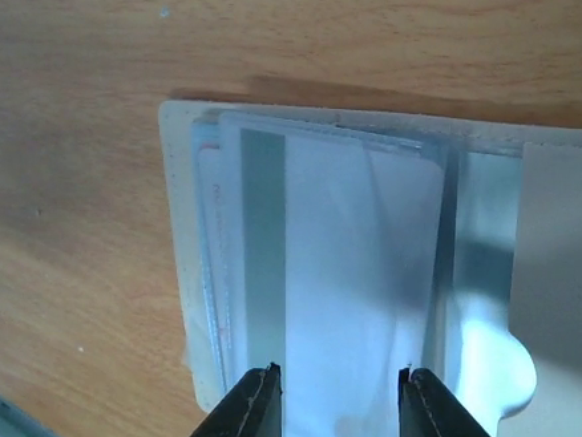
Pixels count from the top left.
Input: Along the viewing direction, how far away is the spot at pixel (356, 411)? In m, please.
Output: approx. 0.126 m
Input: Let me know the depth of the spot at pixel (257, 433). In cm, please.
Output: approx. 7.9 cm
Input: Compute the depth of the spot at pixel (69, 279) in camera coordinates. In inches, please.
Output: approx. 8.7 in
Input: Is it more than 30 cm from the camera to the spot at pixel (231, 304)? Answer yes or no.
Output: no
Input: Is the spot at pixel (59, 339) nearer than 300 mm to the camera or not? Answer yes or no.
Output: yes
